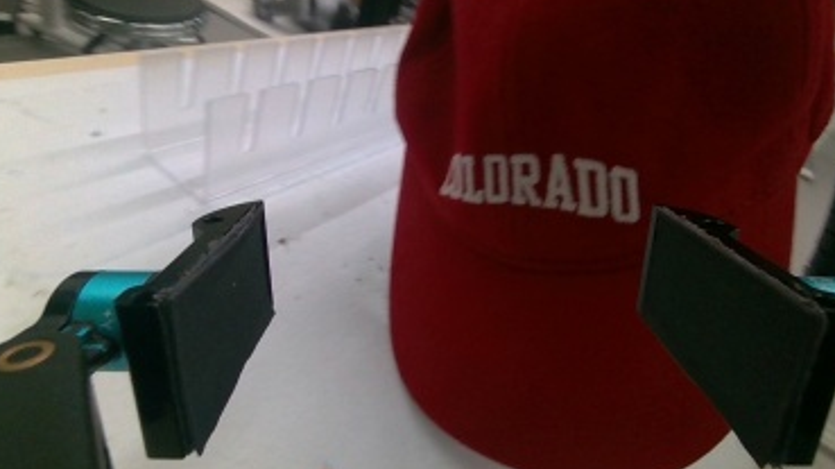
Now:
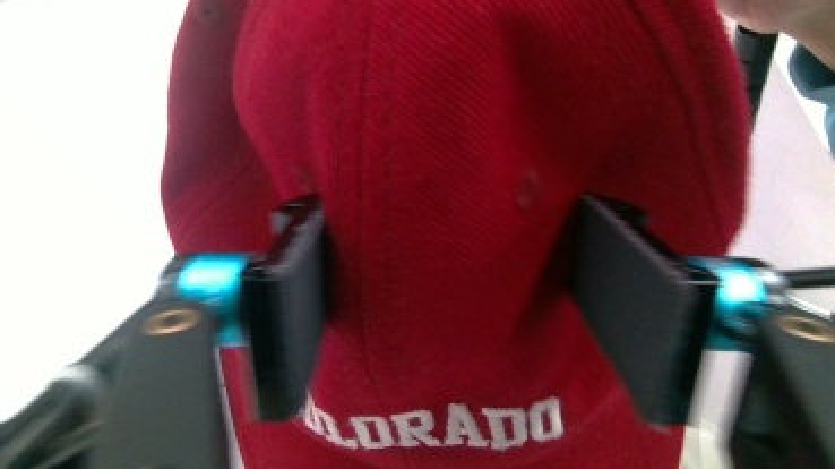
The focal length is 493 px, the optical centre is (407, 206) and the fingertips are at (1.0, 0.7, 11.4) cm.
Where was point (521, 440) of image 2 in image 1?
[602, 211]
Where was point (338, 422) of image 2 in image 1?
[475, 163]
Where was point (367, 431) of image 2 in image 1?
[492, 177]
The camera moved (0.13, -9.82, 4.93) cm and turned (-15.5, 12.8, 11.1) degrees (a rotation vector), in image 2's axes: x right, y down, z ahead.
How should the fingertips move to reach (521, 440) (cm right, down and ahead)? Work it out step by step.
In image 1: (602, 211)
Lens distortion: small
Corrected for the turn = (602, 211) rotated by (15.5, -12.8, -11.1) degrees = (473, 52)
Shift in y = 52 - 440 = -388 px
Pixels from centre = 52 - 206 = -154 px
Depth = (focal length * move down - pixels from centre * move ahead) / shift = (493 * (-9.82) - (-154) * 4.93) / (-388) = (-4841.26 - (-759.22)) / (-388) = -4082.04 / (-388) = 10.5 cm
Right of the camera = (x - centre x) * depth / focal length = (521 - 407) * 10.5 / 493 = 2.4 cm
Down from the camera = (y - centre y) * depth / focal length = (440 - 206) * 10.5 / 493 = 5.0 cm
Offset = (right, down, depth) - fingertips = (2.4, 5.0, 10.5) - (1.0, 0.7, 11.4) = (1.4, 4.3, -0.9) cm
Would closing now pinch that exact spot? no
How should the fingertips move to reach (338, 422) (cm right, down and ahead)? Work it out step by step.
In image 1: (475, 163)
Lens distortion: small
Corrected for the turn = (475, 163) rotated by (15.5, -12.8, -11.1) degrees = (341, 20)
Shift in y = 20 - 422 = -402 px
Pixels from centre = 20 - 206 = -186 px
Depth = (focal length * move down - pixels from centre * move ahead) / shift = (493 * (-9.82) - (-186) * 4.93) / (-402) = (-4841.26 - (-916.98)) / (-402) = -3924.28 / (-402) = 9.8 cm
Right of the camera = (x - centre x) * depth / focal length = (338 - 407) * 9.8 / 493 = -1.4 cm
Down from the camera = (y - centre y) * depth / focal length = (422 - 206) * 9.8 / 493 = 4.3 cm
Offset = (right, down, depth) - fingertips = (-1.4, 4.3, 9.8) - (1.0, 0.7, 11.4) = (-2.4, 3.6, -1.6) cm
Would closing now pinch that exact spot? no
